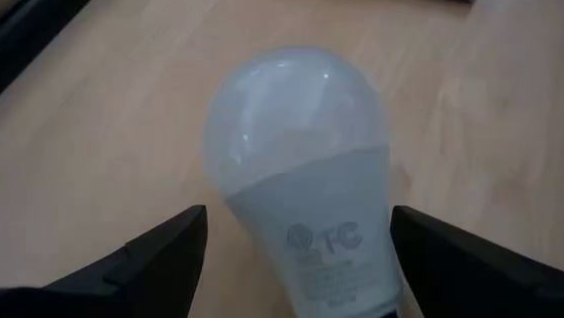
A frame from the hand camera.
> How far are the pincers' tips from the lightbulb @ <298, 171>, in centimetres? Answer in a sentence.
The distance from the fingertips to the lightbulb @ <298, 171> is 2.0cm.
